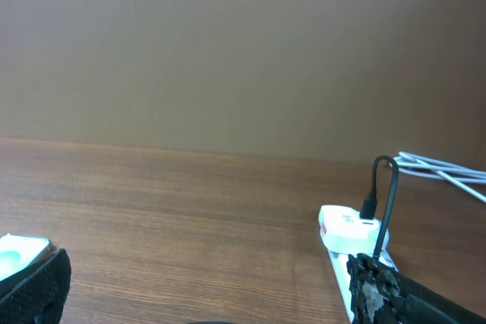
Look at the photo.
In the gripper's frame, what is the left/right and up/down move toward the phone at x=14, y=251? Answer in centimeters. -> Shift 23.2 cm left and 16.6 cm down.
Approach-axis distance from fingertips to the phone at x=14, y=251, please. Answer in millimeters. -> Around 192 mm to go.
